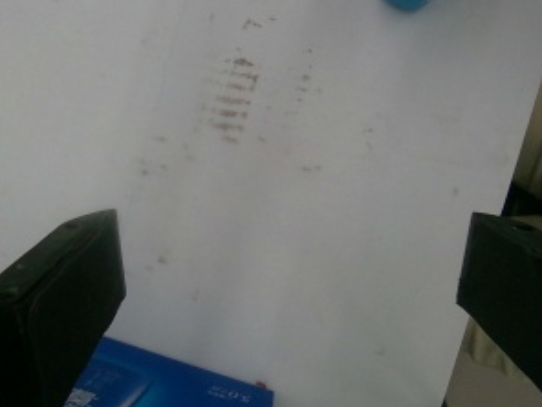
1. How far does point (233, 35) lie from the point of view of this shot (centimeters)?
33.3 centimeters
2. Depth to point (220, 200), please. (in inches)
13.1 inches
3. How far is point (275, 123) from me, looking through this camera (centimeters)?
33.2 centimeters
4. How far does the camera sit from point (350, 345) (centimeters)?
33.1 centimeters
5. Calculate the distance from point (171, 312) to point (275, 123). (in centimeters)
18.2 centimeters
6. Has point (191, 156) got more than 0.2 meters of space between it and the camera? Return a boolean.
true
